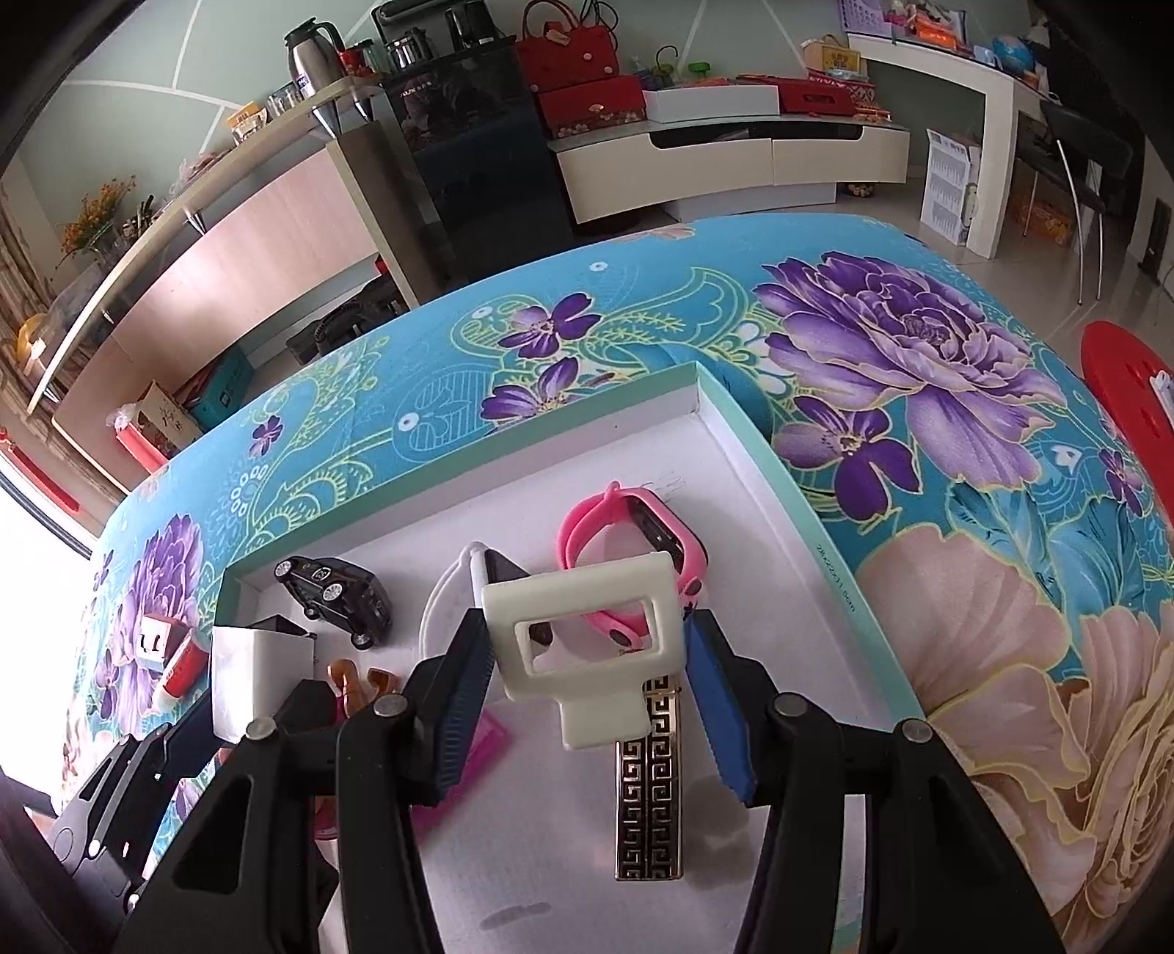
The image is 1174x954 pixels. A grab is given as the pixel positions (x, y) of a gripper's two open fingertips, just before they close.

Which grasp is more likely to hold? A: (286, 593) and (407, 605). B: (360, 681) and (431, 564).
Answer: A

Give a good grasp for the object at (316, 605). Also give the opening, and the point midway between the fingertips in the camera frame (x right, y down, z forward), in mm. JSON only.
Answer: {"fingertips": [[320, 641], [365, 549]], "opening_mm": 53, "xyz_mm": [-119, 44, 195]}

